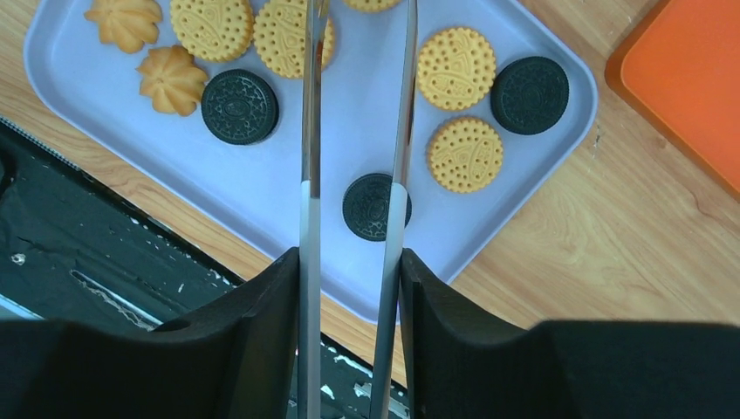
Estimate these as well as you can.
In the photo, the orange tray located at x=674, y=63 is found to the right of the gripper.
The straight-line distance between the gripper tips and the golden cookie located at x=455, y=56 is 144 mm.
For the fingertips to be even with the orange tray located at x=674, y=63, the arm must advance 137 mm.
